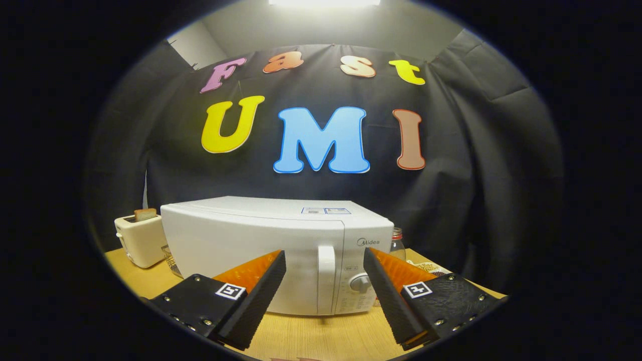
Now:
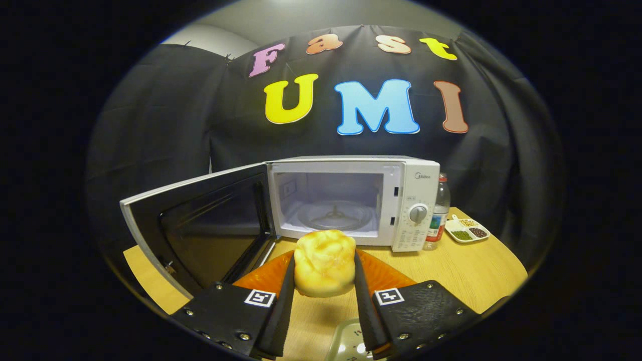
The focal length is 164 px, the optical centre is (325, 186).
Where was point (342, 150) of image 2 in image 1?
[277, 190]
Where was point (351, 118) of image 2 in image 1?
[291, 153]
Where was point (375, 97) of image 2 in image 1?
[322, 128]
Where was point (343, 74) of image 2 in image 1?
[292, 99]
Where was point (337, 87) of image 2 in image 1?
[281, 113]
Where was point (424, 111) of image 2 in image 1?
[377, 144]
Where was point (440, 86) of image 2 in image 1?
[399, 115]
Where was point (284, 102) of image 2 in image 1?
[222, 127]
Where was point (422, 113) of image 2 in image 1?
[374, 146]
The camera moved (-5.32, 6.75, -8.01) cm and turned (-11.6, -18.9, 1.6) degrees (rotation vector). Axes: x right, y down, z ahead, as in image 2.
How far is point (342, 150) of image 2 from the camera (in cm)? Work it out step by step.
In image 1: (277, 190)
Lens distortion: too large to triangulate
Estimated depth ≈ 65.7 cm
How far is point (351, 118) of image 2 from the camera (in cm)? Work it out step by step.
In image 1: (291, 153)
Lens distortion: too large to triangulate
Estimated depth ≈ 61.0 cm
